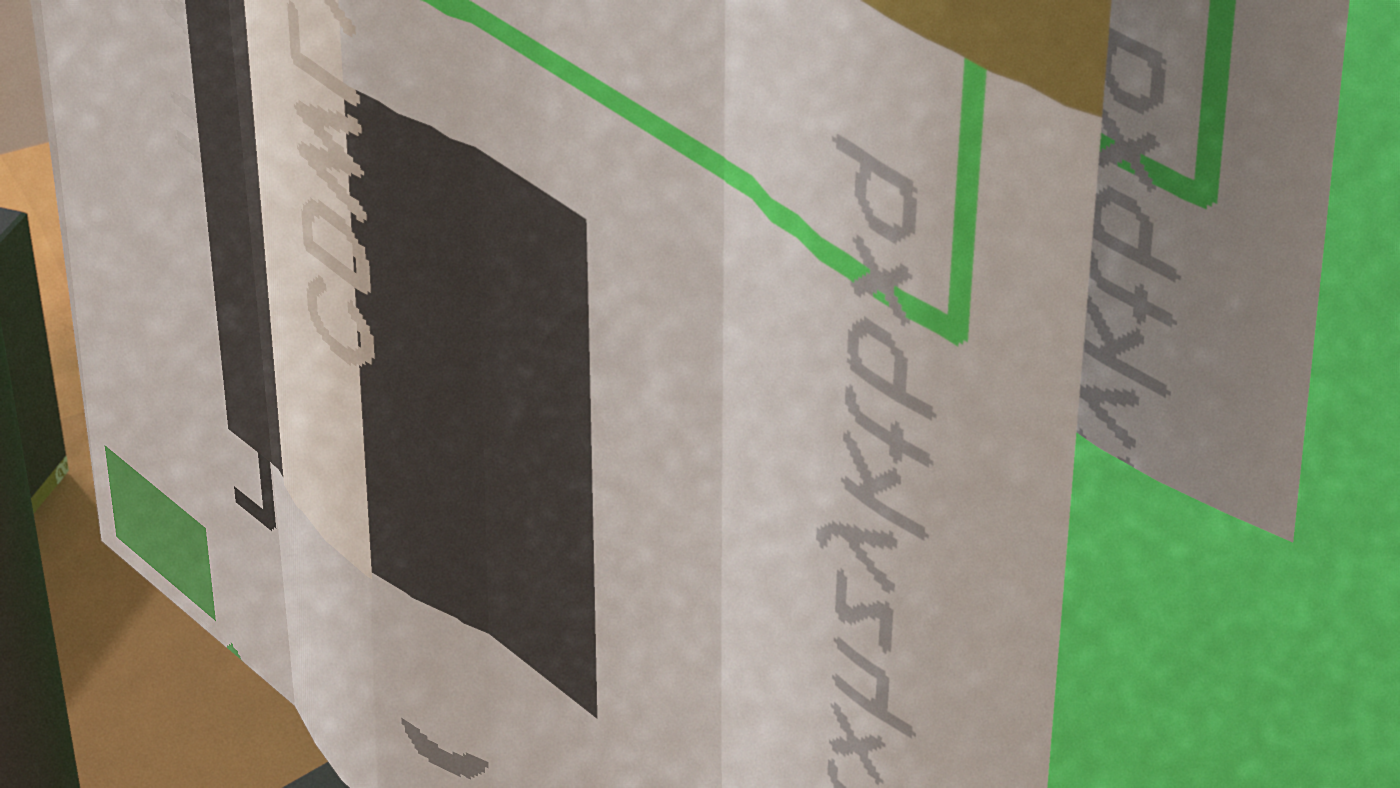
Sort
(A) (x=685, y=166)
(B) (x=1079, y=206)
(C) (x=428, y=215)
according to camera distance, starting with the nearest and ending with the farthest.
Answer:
(B) (x=1079, y=206) < (A) (x=685, y=166) < (C) (x=428, y=215)

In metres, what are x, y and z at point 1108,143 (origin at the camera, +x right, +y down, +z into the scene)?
(0.040, -0.025, 0.331)

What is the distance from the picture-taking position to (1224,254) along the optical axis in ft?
1.07

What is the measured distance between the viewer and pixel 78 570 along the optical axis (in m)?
0.77

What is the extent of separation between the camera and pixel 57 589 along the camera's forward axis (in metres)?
0.77

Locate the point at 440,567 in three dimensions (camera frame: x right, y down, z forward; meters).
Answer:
(-0.031, 0.021, 0.406)

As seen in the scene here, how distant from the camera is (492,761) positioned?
0.42 m

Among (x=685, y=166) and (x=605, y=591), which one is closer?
(x=685, y=166)

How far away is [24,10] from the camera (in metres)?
2.17

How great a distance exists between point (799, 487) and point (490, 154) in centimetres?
5.4

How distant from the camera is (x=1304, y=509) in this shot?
21.65 inches

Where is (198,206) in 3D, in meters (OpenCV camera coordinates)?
(-0.062, -0.023, 0.421)

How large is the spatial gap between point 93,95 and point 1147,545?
0.23 meters

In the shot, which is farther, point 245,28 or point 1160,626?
point 1160,626

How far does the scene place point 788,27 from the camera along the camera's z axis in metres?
0.31

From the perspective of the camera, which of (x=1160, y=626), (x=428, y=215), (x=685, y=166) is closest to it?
(x=685, y=166)

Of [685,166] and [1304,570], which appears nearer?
[685,166]

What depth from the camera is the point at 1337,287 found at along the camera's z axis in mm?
522

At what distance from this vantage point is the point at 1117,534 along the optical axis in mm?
597

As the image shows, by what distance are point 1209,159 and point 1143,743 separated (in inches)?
12.11

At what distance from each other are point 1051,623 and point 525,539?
0.09 m

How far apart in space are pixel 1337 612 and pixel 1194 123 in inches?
9.70

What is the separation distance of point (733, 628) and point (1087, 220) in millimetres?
88
